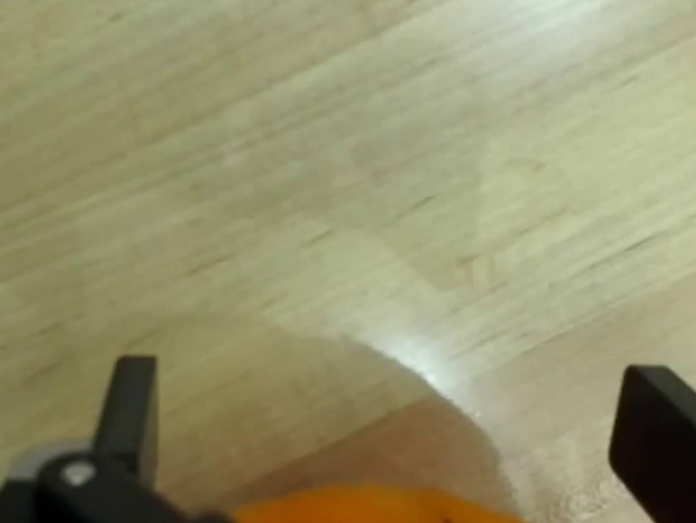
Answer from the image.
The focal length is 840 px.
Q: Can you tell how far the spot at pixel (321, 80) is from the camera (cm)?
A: 18.0
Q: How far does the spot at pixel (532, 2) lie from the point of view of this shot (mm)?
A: 186
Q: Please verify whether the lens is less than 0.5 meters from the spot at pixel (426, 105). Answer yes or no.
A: yes
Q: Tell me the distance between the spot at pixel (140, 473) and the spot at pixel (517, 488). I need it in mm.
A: 125
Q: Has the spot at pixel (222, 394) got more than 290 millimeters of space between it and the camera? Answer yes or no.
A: no
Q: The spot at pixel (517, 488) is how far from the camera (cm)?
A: 22.0
